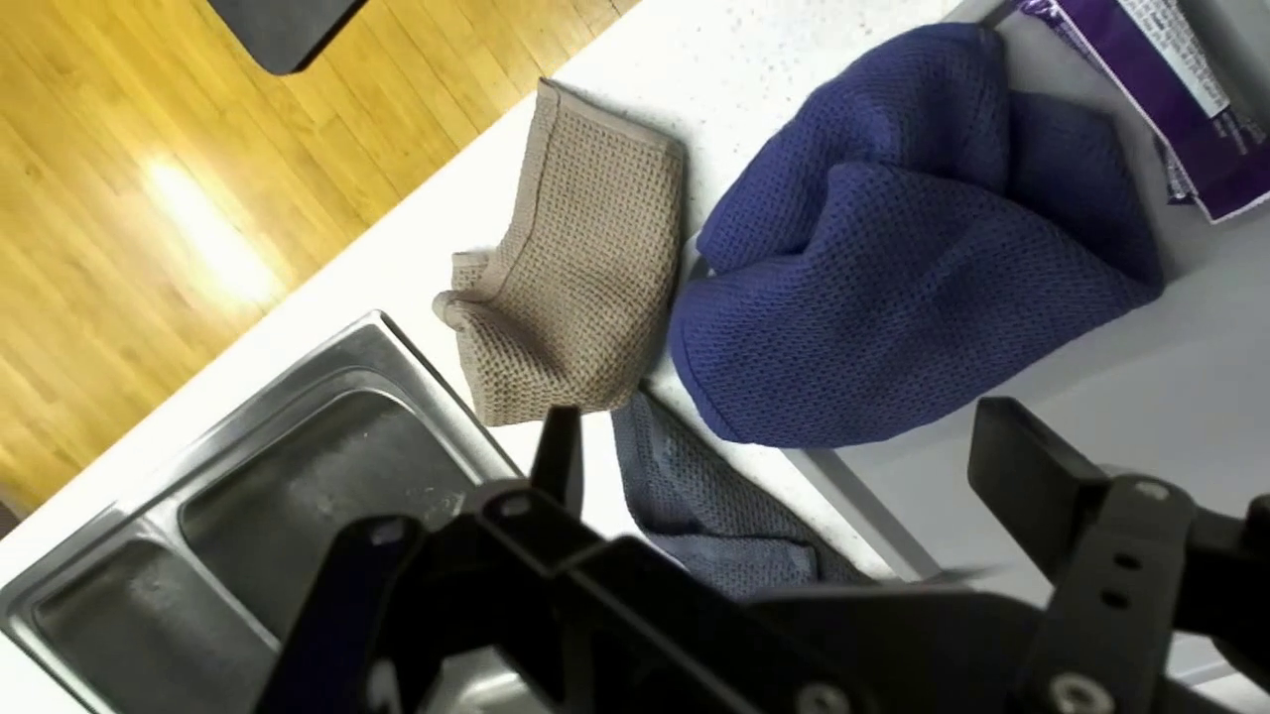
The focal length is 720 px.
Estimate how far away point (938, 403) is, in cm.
39.2
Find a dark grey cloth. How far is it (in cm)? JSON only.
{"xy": [704, 486], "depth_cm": 47.2}
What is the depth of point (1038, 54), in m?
0.333
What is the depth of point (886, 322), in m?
0.347
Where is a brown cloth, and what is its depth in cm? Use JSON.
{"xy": [595, 249], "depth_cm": 42.3}
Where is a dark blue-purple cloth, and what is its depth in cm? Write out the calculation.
Position in the image: (893, 298)
Edges: (674, 363), (1110, 120)
Span in pixels = sqrt((1110 - 674)^2 + (363 - 120)^2) = 499 px
Real span: about 23.7 cm
Distance from the camera = focal length * real span / span in pixels = 720 * 23.7 / 499 = 34.2 cm
